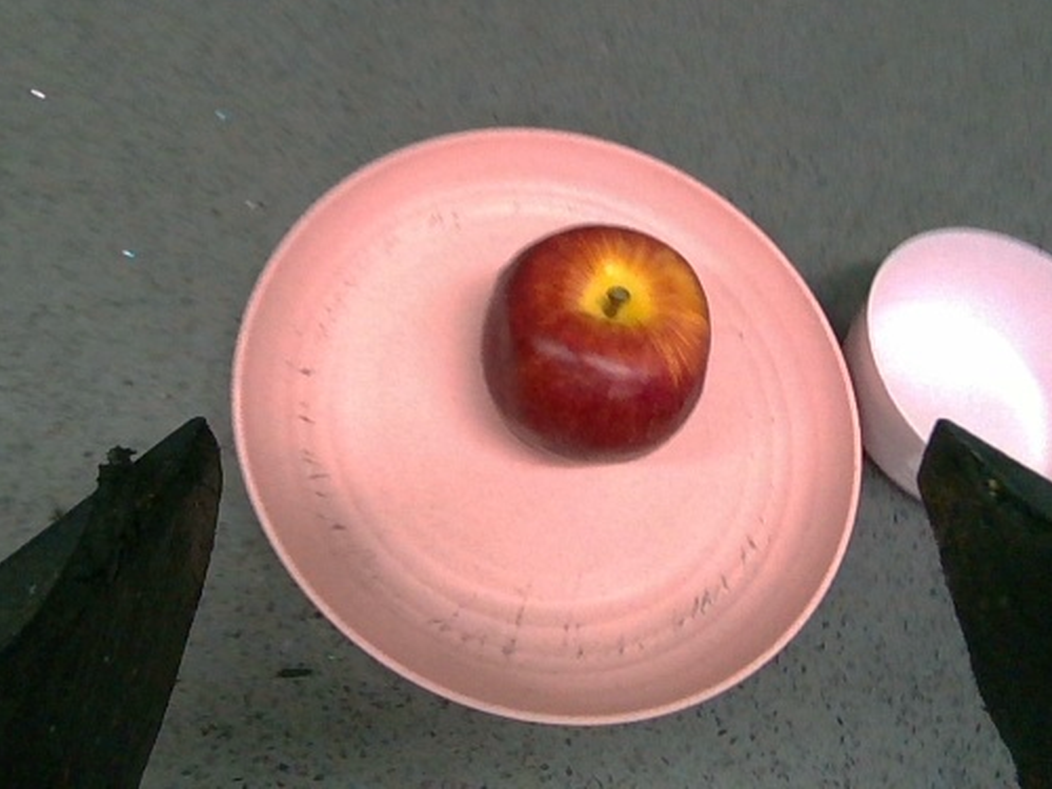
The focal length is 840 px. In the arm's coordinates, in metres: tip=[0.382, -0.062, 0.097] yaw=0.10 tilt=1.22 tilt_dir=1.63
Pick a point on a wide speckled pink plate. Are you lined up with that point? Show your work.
Wide speckled pink plate: at (537, 588)
Going straight down, the gripper lands at: (439, 772)
Gap right in the picture ≈ 0.031 m
Gap up in the picture ≈ 0.055 m
Picture right, in the arm's axes = (cos(yaw), sin(yaw)) = (cos(0.10), sin(0.10)) = (0.995, 0.100)
Picture up, in the arm's axes = (-sin(yaw), cos(yaw)) = (-0.100, 0.995)
Move = gap right · picture right + gap up · picture up = 0.031 · (0.995, 0.100) + 0.055 · (-0.100, 0.995) = (0.025, 0.058) m
New position = tip + move = (0.382, -0.062) + (0.025, 0.058) = (0.407, -0.004) m
Distance to move = √(0.025² + 0.058²) = 0.063 m
Lined up (within 0.02 m)? 0.063 ≥ 0.02, so no
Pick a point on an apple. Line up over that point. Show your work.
Apple: at (598, 331)
Going straight down, the gripper lands at: (439, 772)
Gap right in the picture ≈ 0.038 m
Gap up in the picture ≈ 0.106 m
Picture right, in the arm's axes = (cos(yaw), sin(yaw)) = (cos(0.10), sin(0.10)) = (0.995, 0.100)
Picture up, in the arm's axes = (-sin(yaw), cos(yaw)) = (-0.100, 0.995)
Move = gap right · picture right + gap up · picture up = 0.038 · (0.995, 0.100) + 0.106 · (-0.100, 0.995) = (0.027, 0.109) m
New position = tip + move = (0.382, -0.062) + (0.027, 0.109) = (0.409, 0.047) m
Distance to move = √(0.027² + 0.109²) = 0.112 m
Lined up to begin with (within 0.02 m)? 0.112 ≥ 0.02, so no
